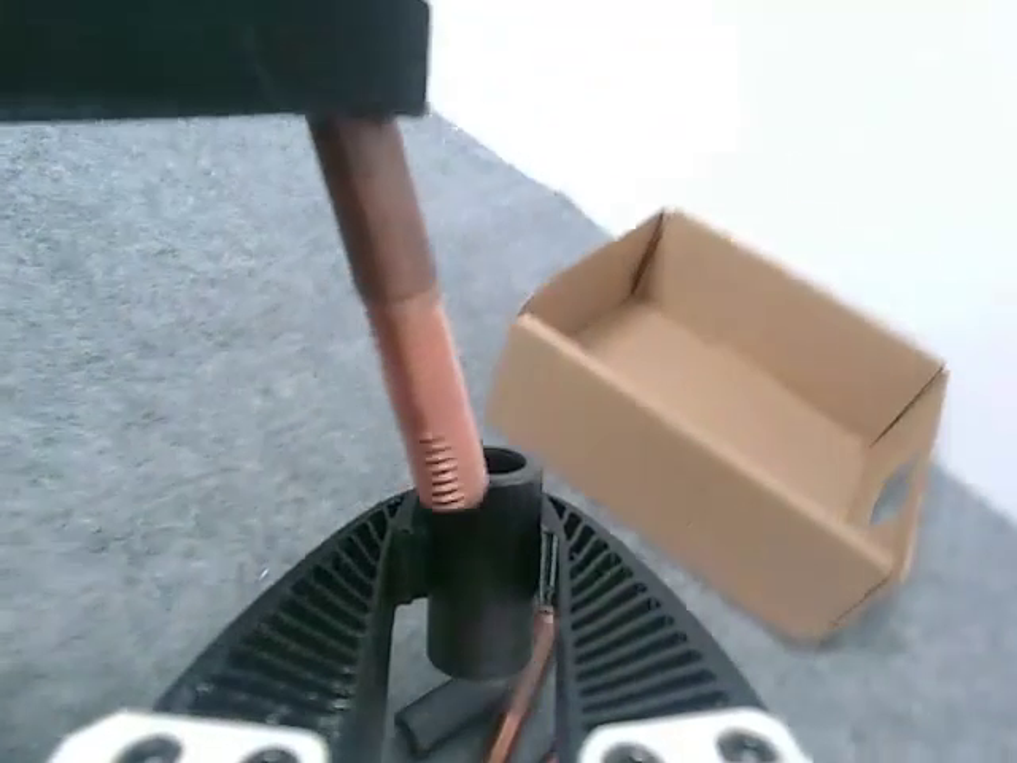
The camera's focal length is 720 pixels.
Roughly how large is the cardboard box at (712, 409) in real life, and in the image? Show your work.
Physical size: about 19.2 cm
Endpoints: (530, 302), (916, 529)
Size in the image = sqrt((916 - 530)^2 + (529 - 302)^2) = 448 px
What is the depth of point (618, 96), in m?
0.512
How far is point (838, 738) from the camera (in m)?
0.294
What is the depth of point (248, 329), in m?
0.359
